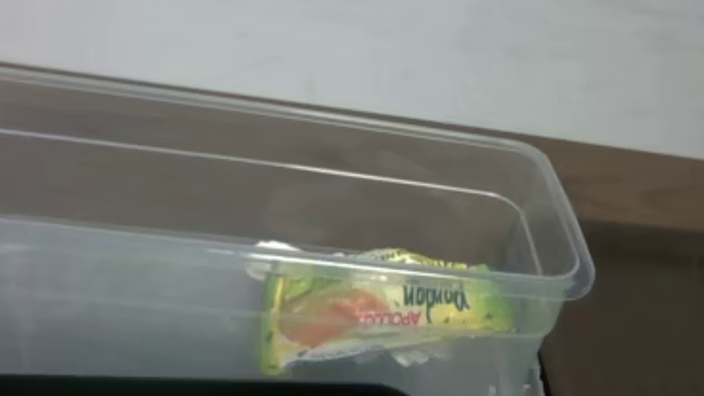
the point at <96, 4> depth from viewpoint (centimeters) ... 57
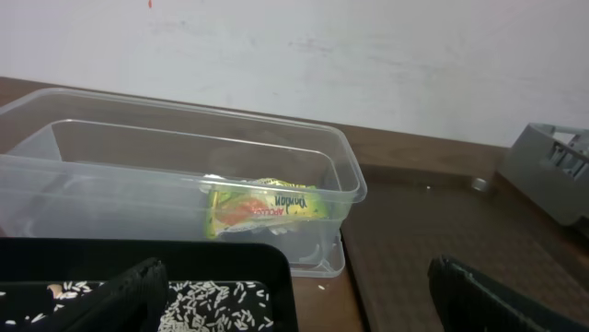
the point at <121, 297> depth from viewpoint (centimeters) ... 7
